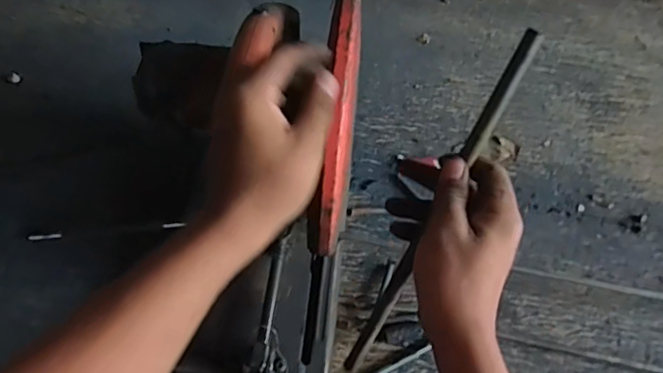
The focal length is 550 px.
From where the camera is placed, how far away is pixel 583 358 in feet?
2.796

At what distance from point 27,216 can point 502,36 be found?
1.053 metres

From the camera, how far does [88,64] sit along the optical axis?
3.526ft

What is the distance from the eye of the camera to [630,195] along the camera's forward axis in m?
1.033

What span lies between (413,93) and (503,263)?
0.823m

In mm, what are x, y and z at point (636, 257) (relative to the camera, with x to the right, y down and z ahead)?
(521, 121, 956)

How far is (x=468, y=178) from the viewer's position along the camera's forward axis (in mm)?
373

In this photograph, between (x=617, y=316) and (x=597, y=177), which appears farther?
(x=597, y=177)

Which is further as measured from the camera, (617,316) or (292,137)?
(617,316)

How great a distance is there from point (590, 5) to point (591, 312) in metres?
0.815

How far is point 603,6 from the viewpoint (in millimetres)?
1346

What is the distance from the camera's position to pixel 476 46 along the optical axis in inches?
48.37

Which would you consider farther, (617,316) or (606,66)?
(606,66)

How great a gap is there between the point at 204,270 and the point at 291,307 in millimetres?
491

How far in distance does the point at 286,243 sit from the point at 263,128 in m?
0.512

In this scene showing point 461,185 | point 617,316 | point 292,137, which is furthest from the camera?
point 617,316

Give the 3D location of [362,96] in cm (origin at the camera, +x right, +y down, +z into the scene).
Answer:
(6.4, -18.7, 112.9)

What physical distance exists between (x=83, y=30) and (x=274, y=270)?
72.4 cm

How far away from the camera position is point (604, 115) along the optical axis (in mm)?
1141

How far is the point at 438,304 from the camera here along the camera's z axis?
342 mm

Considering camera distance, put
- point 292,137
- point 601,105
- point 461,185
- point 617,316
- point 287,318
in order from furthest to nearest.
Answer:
point 601,105
point 617,316
point 287,318
point 461,185
point 292,137

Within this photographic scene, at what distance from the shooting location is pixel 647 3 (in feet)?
4.492

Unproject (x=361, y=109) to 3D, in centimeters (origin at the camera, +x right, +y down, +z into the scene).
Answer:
(6.0, -15.7, 111.3)
